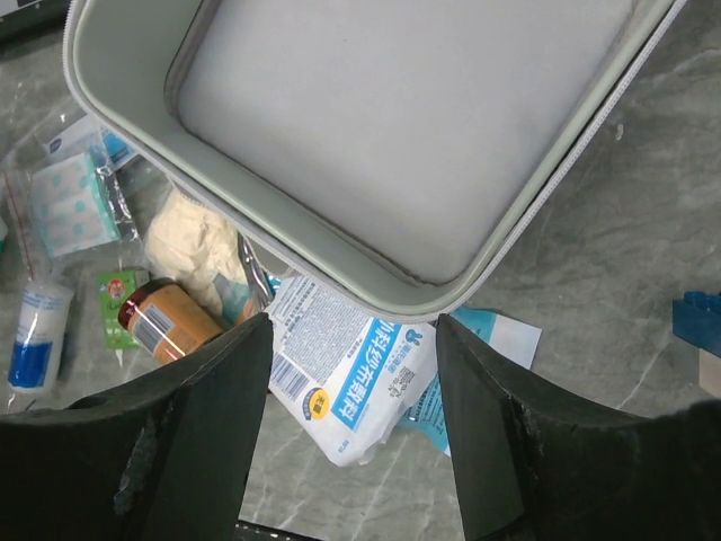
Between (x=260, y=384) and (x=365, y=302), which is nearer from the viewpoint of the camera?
(x=260, y=384)

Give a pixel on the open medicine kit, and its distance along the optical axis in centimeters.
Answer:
(394, 123), 26.9 centimeters

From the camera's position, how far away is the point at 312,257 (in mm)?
210

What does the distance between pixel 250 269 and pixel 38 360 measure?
0.615ft

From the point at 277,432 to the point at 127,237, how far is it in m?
0.182

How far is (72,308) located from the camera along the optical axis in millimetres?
354

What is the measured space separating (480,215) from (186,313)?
197 millimetres

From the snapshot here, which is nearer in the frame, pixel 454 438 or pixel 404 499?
pixel 454 438

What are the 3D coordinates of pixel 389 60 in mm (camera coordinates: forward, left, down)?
(270, -12, -127)

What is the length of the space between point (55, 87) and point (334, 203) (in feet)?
0.828

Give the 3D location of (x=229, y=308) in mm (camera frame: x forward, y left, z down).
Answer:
(313, 99, 28)

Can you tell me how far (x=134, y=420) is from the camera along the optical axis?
0.063m

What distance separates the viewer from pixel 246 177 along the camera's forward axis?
275 millimetres

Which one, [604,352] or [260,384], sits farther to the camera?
[604,352]

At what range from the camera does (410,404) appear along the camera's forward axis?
25.2 cm

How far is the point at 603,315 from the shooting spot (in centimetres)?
25.1

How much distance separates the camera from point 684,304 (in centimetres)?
22.9

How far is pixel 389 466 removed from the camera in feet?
0.955
